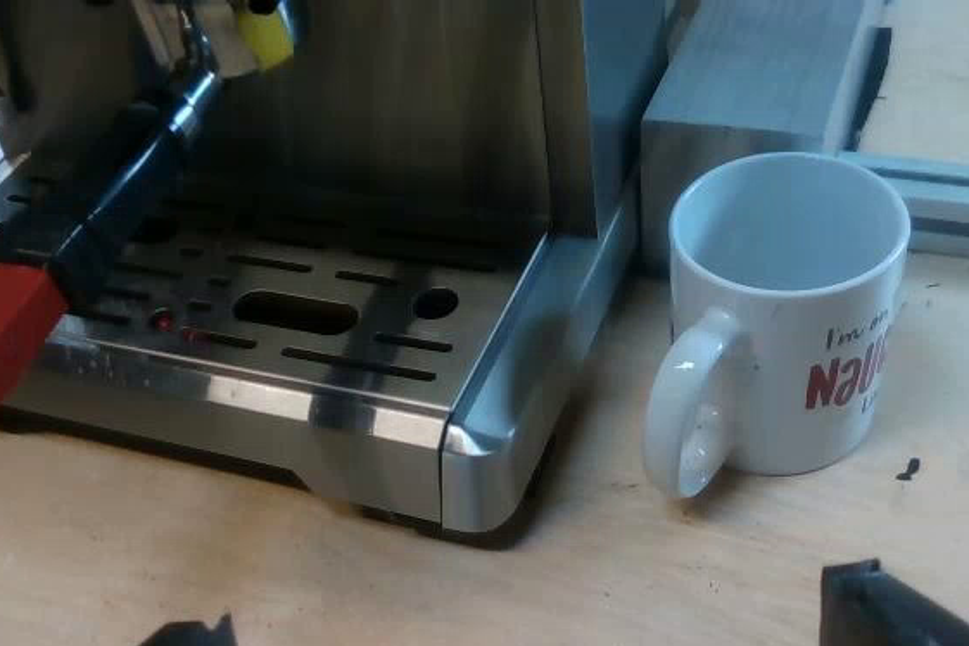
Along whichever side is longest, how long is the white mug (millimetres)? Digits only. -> 120
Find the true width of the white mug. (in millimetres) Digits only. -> 74
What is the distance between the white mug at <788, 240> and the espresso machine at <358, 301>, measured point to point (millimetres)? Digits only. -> 173
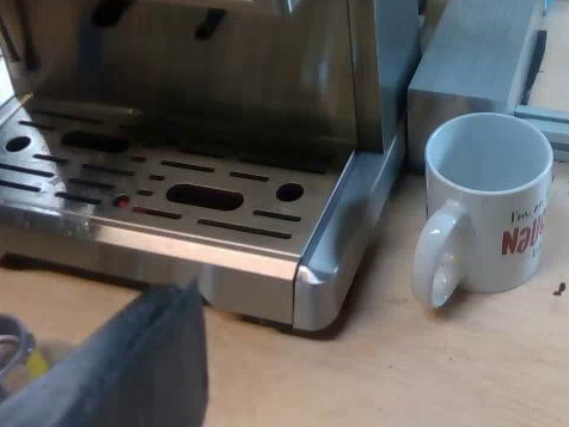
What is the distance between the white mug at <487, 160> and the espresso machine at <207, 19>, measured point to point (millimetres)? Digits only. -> 216
